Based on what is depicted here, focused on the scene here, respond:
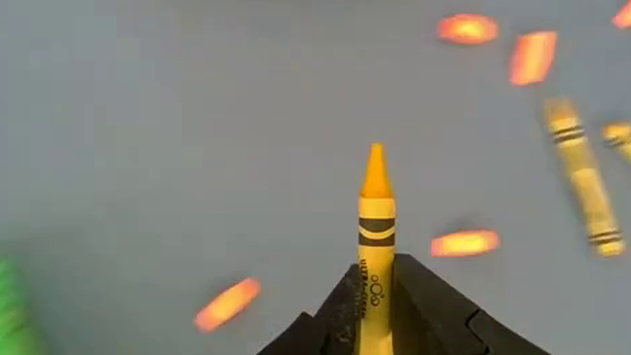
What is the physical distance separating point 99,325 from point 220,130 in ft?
0.371

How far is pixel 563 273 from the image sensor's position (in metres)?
0.240

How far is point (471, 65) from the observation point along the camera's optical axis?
0.237m

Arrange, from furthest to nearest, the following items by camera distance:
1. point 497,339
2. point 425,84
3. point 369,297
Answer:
point 425,84, point 369,297, point 497,339

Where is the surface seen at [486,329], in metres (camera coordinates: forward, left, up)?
(0.067, -0.027, -0.024)

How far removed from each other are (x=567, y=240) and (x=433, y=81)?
115 millimetres

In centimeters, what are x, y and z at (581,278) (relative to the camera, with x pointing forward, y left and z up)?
(24.1, -14.8, -5.6)

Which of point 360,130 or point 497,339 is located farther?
point 360,130

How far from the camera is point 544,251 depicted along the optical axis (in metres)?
0.239

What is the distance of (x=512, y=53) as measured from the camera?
23.9cm

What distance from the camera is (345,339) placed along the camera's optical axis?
0.064 m

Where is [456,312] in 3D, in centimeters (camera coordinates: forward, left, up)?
(7.3, -2.4, -2.3)

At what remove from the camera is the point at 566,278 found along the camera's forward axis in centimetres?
24.0

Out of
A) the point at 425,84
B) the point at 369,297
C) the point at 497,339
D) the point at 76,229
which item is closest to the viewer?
the point at 497,339

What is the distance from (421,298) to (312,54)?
0.172 metres

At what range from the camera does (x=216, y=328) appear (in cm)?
21.6

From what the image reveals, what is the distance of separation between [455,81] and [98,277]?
207 millimetres

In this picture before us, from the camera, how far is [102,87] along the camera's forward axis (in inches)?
8.46

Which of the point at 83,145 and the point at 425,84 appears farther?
the point at 425,84

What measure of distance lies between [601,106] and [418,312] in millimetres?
232

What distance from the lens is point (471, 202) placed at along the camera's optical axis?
0.234 meters

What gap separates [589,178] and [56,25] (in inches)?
11.26
